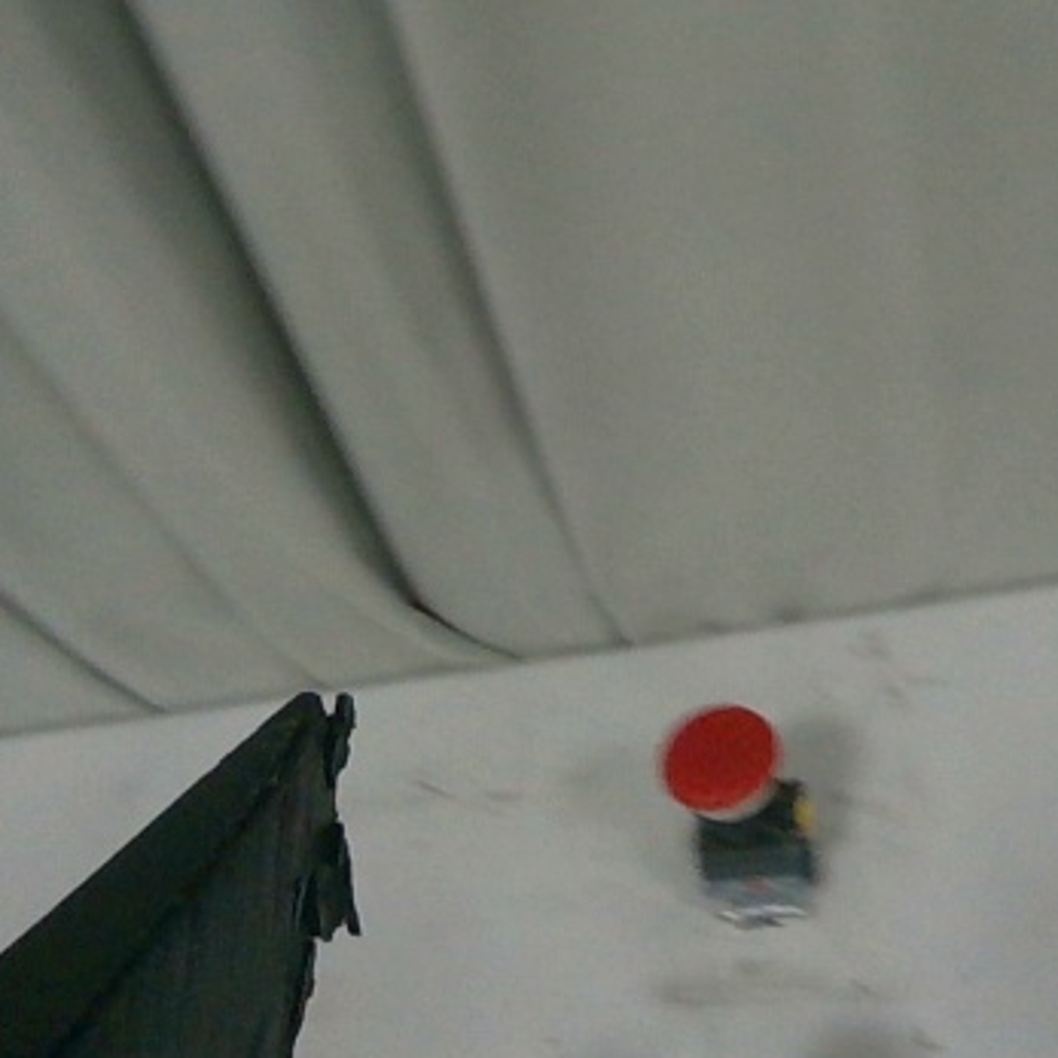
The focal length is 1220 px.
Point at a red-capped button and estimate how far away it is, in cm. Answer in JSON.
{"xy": [724, 754], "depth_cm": 37.0}
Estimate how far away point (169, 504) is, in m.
0.429
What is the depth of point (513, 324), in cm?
37.0
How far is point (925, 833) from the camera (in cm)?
41.7
